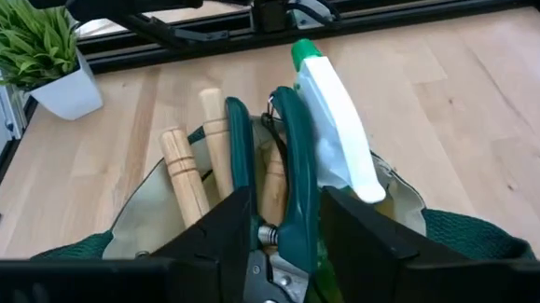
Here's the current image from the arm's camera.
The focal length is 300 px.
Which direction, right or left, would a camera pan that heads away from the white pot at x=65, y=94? right
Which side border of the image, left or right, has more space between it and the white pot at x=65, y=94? right
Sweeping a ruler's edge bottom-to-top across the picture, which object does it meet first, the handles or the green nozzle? the handles
